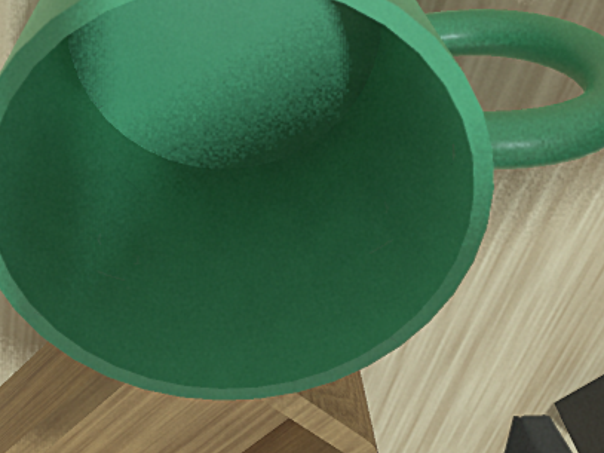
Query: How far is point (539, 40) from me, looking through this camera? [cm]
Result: 16.3 cm from the camera.
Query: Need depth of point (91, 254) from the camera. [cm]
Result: Close to 15.4 cm.
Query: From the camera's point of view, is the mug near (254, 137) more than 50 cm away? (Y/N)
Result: N
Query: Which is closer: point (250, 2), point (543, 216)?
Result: The nearer one is point (250, 2).
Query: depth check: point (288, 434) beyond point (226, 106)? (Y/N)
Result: Y
